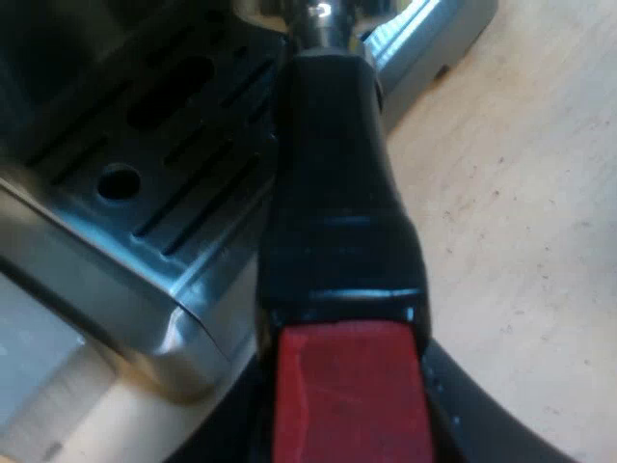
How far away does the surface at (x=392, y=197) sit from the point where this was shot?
about 96 mm

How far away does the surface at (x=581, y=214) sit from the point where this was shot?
about 334 mm

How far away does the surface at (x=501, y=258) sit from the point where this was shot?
about 317 mm

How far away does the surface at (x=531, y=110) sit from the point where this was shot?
about 373 mm

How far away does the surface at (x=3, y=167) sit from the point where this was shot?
about 264 mm

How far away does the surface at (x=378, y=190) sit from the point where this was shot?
about 97 mm

